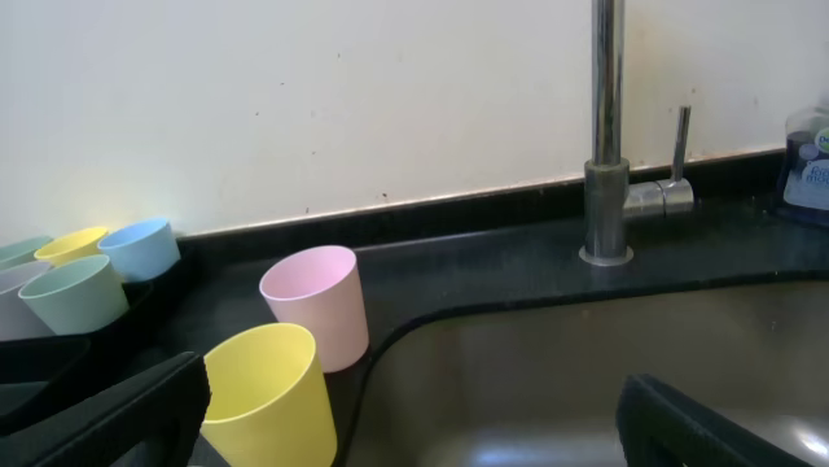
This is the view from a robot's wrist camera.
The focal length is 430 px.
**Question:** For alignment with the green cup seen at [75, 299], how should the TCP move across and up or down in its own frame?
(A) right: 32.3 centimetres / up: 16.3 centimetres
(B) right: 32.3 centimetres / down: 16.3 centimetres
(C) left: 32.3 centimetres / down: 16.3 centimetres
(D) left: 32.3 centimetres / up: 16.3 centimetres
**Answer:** C

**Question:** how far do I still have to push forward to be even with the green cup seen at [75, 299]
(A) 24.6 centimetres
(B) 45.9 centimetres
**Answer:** A

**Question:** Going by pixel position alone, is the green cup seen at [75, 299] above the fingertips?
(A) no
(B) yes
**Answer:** B

